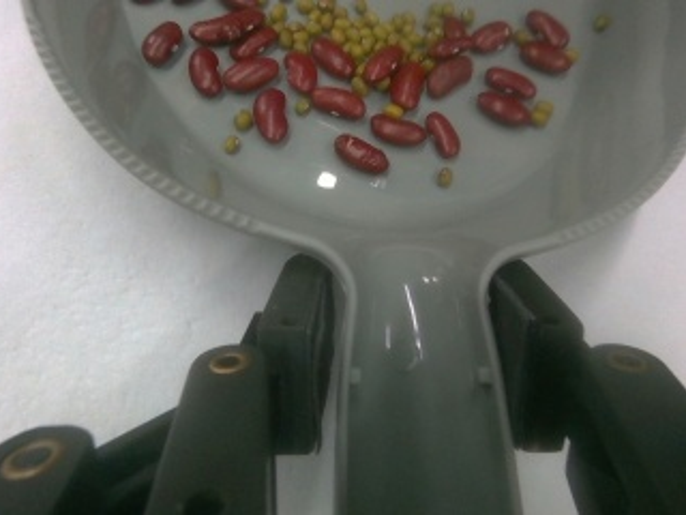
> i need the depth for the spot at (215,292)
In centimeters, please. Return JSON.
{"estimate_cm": 11.7}
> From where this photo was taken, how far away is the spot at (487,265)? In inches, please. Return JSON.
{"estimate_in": 3.5}
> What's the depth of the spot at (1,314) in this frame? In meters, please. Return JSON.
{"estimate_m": 0.110}
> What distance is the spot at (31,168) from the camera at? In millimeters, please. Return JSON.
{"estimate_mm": 123}
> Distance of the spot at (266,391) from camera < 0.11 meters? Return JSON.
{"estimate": true}
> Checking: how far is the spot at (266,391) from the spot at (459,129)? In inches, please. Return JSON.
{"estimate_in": 3.7}
